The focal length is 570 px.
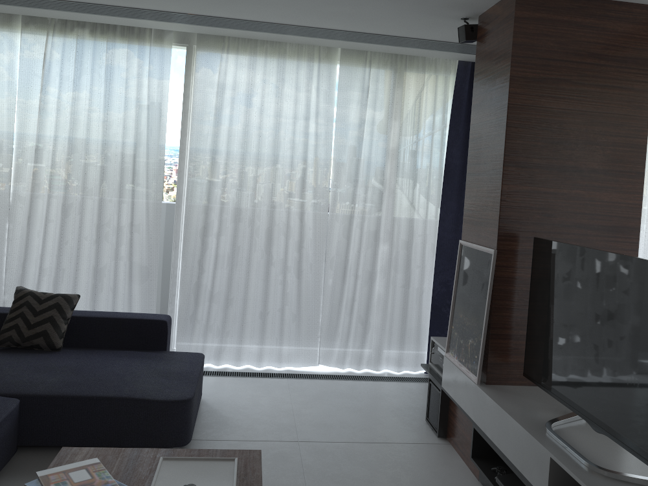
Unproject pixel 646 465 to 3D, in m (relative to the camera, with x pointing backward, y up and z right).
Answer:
(-2.24, -0.84, 1.22)

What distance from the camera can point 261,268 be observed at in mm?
4531

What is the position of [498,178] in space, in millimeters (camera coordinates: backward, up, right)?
(-2964, 334, 912)

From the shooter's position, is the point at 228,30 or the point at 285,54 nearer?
the point at 228,30

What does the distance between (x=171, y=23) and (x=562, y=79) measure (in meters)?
2.67

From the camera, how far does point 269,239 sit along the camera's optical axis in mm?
4457

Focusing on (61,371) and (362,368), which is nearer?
(61,371)

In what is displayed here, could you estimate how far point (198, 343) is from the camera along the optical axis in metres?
4.54

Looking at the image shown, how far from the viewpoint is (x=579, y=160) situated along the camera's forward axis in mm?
2968

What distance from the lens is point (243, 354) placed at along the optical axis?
4.56m

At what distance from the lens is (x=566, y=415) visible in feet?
8.61

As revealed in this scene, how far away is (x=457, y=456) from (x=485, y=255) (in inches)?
46.1

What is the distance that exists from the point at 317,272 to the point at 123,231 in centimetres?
154

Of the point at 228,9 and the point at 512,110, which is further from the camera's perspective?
the point at 228,9

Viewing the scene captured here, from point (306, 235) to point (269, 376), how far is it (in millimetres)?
1106

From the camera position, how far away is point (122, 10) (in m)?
3.73

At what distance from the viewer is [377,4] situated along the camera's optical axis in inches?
127

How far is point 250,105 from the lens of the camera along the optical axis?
4.33 meters

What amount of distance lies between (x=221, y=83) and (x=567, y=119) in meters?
2.52

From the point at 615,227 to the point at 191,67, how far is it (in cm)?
320

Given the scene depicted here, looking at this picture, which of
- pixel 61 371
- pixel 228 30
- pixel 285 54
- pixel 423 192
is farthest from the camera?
pixel 423 192

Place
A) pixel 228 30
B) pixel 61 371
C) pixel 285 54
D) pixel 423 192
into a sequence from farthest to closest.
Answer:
pixel 423 192, pixel 285 54, pixel 228 30, pixel 61 371

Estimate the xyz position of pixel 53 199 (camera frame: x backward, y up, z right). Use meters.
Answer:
(-4.33, 0.33, -2.05)
